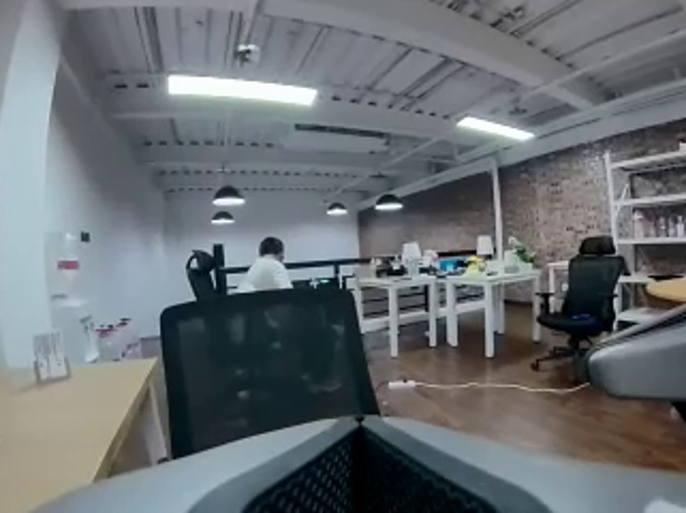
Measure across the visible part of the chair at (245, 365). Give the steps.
True span ≈ 48.2 cm
Edges: (168, 383), (362, 340)
Span in the image = √((362 − 168)² + (383 − 340)²) = 199 px
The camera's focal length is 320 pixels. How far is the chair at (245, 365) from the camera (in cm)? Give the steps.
Depth = focal length × true span ÷ span in the image = 320 × 48.2 ÷ 199 = 77.5 cm
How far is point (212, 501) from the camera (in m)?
0.058
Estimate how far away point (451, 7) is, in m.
2.189
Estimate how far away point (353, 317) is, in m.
0.848
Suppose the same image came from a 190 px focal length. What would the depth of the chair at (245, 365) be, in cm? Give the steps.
Depth = focal length × true span ÷ span in the image = 190 × 48.2 ÷ 199 = 46.0 cm
